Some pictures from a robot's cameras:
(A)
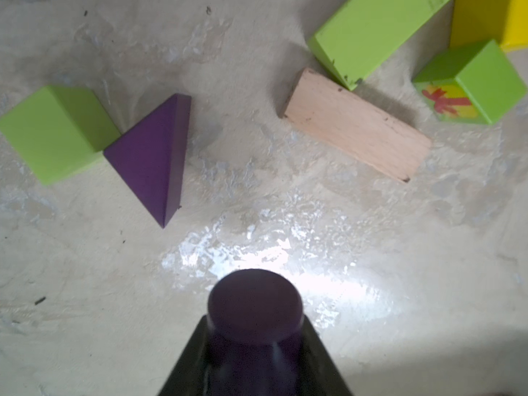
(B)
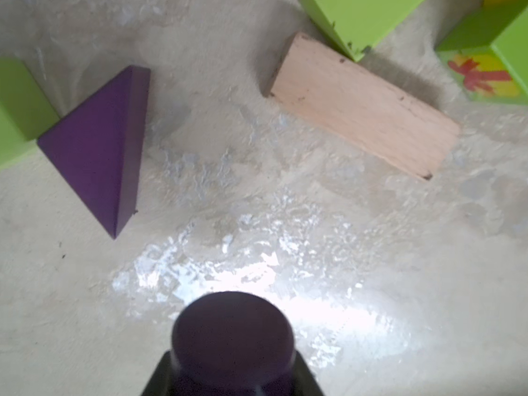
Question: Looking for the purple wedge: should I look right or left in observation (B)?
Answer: left

